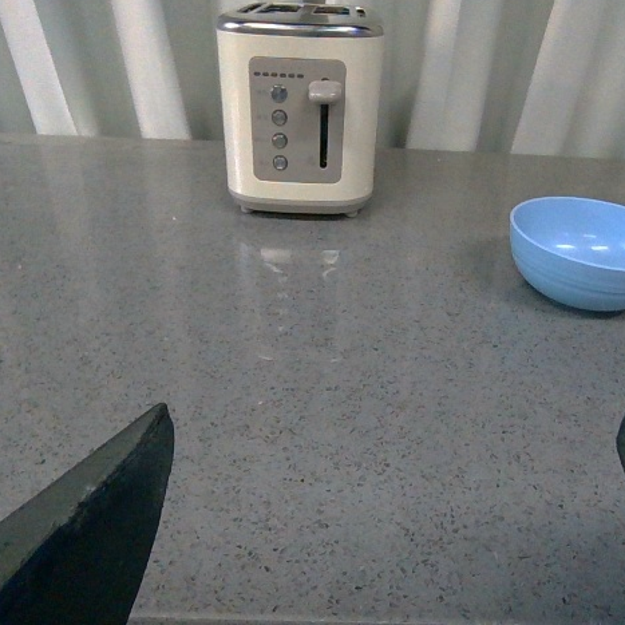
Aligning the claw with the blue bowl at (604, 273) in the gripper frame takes 17 centimetres right and 9 centimetres down.
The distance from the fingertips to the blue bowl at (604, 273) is 32 centimetres.
